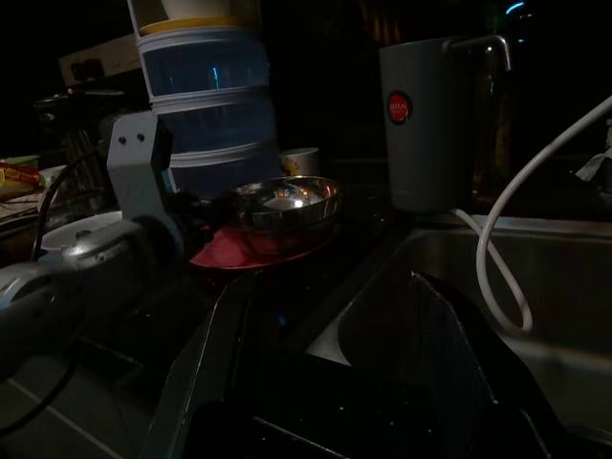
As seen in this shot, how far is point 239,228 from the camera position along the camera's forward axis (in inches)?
17.20

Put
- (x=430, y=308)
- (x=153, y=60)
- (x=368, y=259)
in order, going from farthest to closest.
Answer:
(x=153, y=60) > (x=368, y=259) > (x=430, y=308)

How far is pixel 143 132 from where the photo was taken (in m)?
0.316

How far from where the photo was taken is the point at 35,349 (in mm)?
231

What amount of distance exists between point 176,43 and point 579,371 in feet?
2.614

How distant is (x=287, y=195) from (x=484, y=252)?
264mm

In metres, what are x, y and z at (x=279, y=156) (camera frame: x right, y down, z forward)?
(-0.054, -0.140, 0.789)

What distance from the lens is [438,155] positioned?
0.552 metres

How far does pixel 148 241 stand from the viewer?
1.016ft

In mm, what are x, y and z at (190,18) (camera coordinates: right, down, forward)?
(-198, -355, 663)

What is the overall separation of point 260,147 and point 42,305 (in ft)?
1.798

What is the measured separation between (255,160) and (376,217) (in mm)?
273

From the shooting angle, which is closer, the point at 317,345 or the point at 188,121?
the point at 317,345

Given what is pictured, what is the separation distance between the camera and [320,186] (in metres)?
0.528

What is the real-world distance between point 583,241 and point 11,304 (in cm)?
61.4

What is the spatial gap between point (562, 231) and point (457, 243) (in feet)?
0.448

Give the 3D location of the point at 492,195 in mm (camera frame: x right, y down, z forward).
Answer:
(286, -45, 592)

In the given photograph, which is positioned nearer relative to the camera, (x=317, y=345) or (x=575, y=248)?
(x=317, y=345)

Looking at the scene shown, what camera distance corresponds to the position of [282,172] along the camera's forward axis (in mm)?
797

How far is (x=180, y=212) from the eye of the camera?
0.354 m

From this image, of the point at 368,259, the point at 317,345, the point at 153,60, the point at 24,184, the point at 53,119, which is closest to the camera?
the point at 317,345

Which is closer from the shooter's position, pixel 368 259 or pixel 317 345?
pixel 317 345

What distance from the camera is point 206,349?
74 mm
